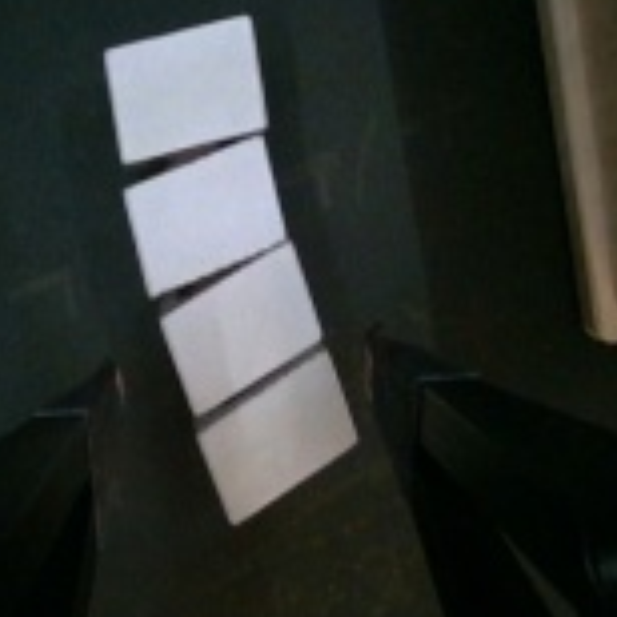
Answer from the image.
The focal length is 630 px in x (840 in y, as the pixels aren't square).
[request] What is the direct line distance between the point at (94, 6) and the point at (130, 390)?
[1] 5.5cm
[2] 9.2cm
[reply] 2
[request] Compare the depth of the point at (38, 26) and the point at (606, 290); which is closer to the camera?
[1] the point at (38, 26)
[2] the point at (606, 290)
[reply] 1
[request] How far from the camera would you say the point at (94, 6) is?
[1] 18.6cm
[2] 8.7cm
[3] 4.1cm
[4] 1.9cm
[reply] 1
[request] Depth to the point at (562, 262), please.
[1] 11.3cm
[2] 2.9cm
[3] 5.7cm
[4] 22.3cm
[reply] 4
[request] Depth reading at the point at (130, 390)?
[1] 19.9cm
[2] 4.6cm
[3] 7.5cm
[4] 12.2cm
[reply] 1
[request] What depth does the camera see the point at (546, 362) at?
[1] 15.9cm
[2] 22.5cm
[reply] 2
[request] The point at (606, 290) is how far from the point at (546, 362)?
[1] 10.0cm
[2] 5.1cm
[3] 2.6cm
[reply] 3
